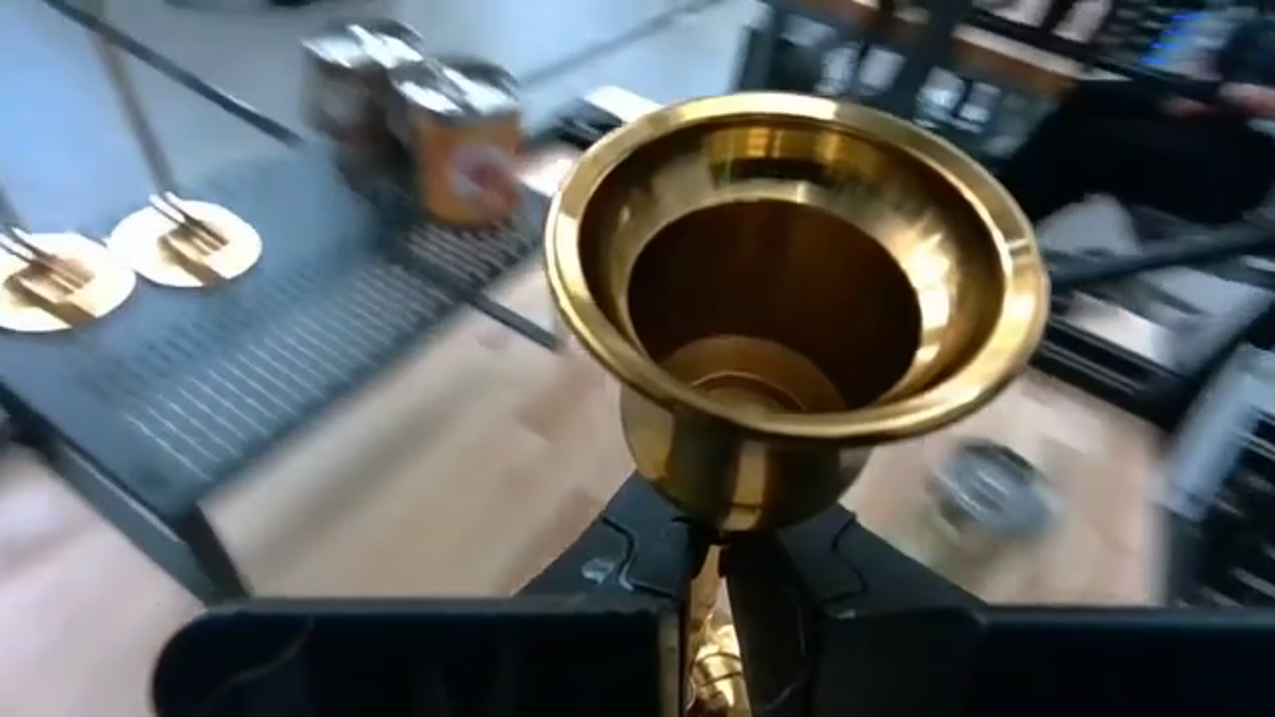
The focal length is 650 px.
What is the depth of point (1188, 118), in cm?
132.2
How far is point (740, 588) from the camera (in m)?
0.082
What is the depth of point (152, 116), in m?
2.224
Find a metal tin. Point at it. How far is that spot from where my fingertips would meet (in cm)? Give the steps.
Where the fingertips would meet: at (702, 476), depth ≈ 11.0 cm
Metal tin: at (463, 110), depth ≈ 39.5 cm
Ahead = object depth - fingertip depth = 39.5 - 11.0 = 28.5 cm
Right of the fingertips ≈ -12.0 cm
Down from the fingertips ≈ -17.5 cm
Straight-line distance = √(ahead² + right² + down²) = √(28.5² + (-12.0)² + (-17.5)²) = 35.5 cm
